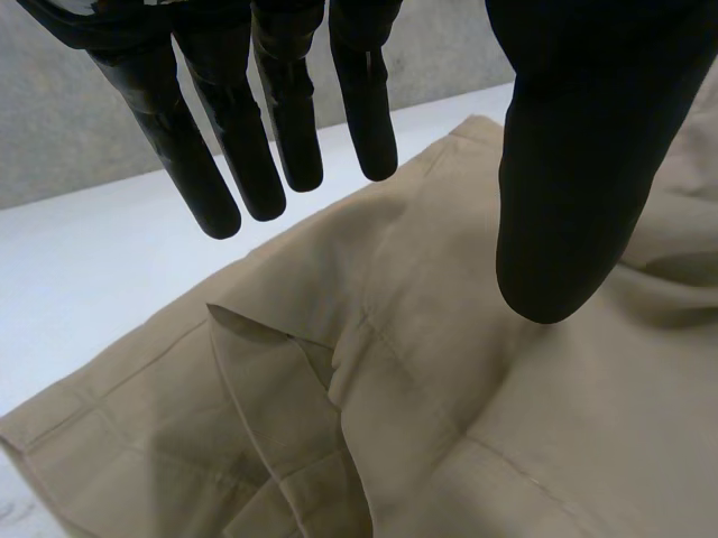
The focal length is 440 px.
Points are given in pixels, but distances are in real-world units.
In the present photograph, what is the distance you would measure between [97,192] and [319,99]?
0.368 m

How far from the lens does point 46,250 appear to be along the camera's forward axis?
44.8 centimetres

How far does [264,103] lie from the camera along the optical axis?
69.7cm

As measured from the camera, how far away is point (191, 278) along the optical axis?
13.79 inches

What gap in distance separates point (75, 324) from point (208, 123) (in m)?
0.452

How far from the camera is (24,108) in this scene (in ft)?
1.893

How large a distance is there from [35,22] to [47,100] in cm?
9.0

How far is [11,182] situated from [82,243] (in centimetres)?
26.9

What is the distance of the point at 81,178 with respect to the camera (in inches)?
25.06

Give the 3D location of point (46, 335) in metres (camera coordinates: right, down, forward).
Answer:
(-0.216, 0.043, 0.301)

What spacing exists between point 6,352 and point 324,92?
59.1 centimetres

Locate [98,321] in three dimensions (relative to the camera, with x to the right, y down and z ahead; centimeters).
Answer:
(-18.6, 3.4, 31.0)

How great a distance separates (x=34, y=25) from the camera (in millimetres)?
548

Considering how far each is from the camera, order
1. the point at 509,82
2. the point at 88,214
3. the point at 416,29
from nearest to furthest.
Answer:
the point at 88,214 → the point at 416,29 → the point at 509,82

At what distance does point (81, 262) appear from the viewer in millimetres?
405

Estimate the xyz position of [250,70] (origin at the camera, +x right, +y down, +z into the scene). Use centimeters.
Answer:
(-16.7, -31.0, 66.8)

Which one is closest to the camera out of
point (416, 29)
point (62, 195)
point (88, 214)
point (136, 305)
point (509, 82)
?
point (136, 305)

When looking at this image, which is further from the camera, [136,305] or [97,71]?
[97,71]

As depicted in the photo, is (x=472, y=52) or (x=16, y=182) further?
(x=472, y=52)

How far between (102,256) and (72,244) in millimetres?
67

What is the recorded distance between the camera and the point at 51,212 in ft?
1.866

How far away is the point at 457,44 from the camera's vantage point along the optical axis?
789mm

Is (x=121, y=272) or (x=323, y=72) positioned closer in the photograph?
(x=121, y=272)
